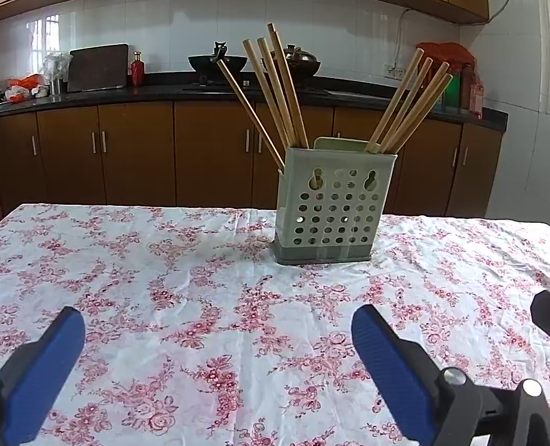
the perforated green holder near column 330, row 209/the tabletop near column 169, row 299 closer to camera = the tabletop
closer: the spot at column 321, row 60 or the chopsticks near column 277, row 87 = the chopsticks near column 277, row 87
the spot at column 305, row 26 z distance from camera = 1.79 metres
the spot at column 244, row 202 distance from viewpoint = 1.63 metres
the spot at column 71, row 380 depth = 0.20 metres
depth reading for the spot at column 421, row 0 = 1.54 metres
